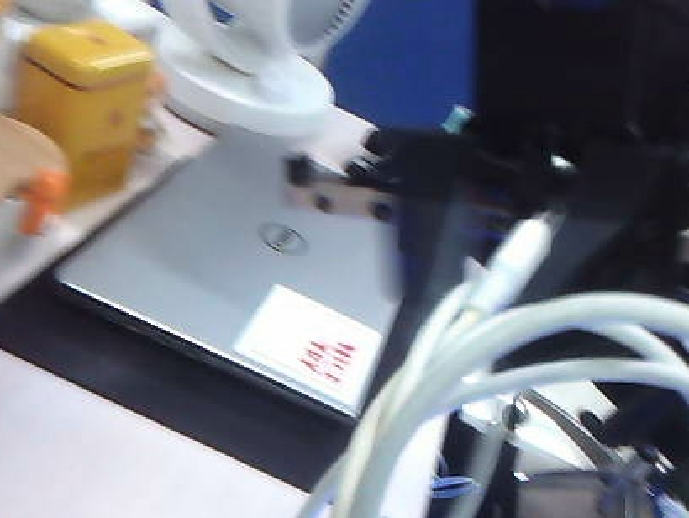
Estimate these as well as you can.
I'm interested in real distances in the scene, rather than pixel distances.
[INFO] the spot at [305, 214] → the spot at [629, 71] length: 51.5 cm
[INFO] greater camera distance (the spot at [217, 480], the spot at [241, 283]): the spot at [241, 283]
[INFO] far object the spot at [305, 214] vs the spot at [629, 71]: the spot at [305, 214]
